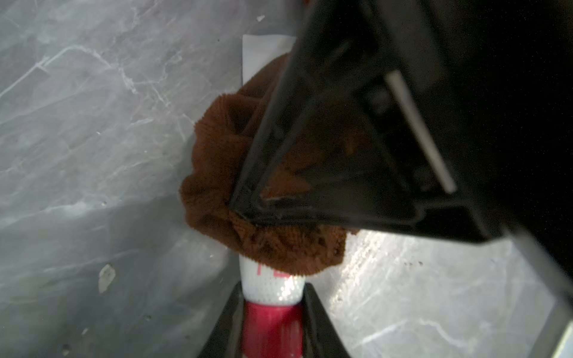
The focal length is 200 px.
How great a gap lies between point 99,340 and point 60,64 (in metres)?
0.164

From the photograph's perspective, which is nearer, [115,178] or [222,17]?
[115,178]

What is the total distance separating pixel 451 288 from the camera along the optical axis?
0.358 ft

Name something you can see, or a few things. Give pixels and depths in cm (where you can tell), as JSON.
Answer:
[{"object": "brown fluffy cloth", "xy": [223, 160]}, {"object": "white toothpaste tube", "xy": [269, 283], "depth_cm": 8.7}]

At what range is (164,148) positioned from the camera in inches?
4.86

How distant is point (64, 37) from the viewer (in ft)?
0.454

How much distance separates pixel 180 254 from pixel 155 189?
0.126 ft

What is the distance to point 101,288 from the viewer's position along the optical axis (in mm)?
109

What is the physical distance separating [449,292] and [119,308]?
17.9 cm

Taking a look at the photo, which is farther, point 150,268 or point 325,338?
point 150,268

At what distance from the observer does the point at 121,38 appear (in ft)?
0.453

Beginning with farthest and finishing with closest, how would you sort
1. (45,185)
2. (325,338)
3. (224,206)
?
(45,185)
(224,206)
(325,338)

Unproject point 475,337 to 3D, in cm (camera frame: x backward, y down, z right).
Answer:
(-10.5, 7.7, 10.4)

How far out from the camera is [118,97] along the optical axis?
0.426 feet

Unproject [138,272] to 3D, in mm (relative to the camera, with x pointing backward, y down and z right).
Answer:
(-110, 48, -77)

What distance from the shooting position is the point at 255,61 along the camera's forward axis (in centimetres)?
13.5

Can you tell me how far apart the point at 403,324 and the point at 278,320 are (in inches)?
2.83

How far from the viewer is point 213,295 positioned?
0.108m
